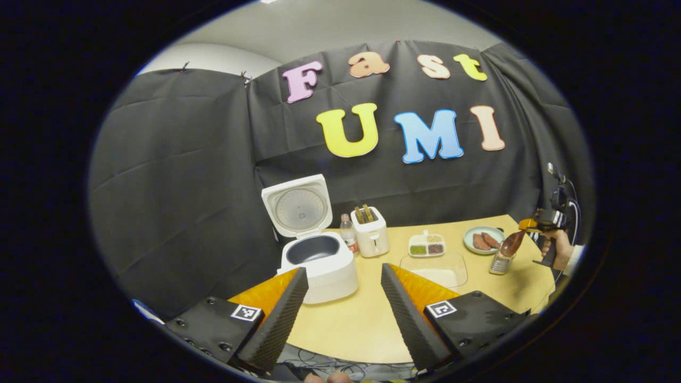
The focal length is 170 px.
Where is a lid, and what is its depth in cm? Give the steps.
Pixel: (296, 201)
Endpoints: (269, 216), (329, 200)
Size in the image = √((329 − 269)² + (216 − 200)²) = 62 px
Actual size ≈ 25.3 cm
Distance = focal length × actual size / size in the image = 170 × 25.3 / 62 = 69.4 cm
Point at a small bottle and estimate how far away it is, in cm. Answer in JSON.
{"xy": [346, 224], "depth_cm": 70.8}
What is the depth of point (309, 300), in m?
0.447
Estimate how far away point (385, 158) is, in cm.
91.2
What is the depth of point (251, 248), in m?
0.939
